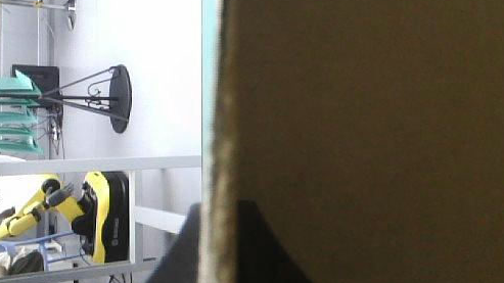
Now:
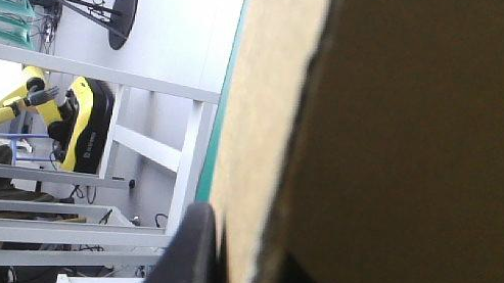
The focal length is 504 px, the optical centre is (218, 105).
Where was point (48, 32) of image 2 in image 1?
[54, 130]
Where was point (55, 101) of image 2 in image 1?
[73, 197]
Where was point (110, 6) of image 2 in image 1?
[106, 94]
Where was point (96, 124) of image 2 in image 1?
[117, 209]
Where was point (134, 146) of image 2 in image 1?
[157, 224]
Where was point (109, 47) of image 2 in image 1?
[114, 132]
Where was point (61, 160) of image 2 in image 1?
[91, 253]
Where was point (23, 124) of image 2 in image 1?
[48, 225]
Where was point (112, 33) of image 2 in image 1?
[114, 118]
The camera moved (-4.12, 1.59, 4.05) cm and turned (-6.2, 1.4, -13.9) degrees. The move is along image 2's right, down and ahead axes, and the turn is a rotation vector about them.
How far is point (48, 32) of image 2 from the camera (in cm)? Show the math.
Same point in image 1: (54, 130)
Lens distortion: small
With the camera's turn undone = (54, 130) rotated by (6.2, -1.4, 13.9) degrees = (45, 34)
Disparity in x = 45 − 48 = -3 px, too small to triangulate
Depth ≈ 365.6 cm
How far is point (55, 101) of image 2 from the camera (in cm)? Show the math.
Same point in image 1: (73, 197)
Lens distortion: small
With the camera's turn undone = (73, 197) rotated by (6.2, -1.4, 13.9) degrees = (50, 104)
Disparity in x = 50 − 55 = -5 px, too small to triangulate
Depth ≈ 272.7 cm
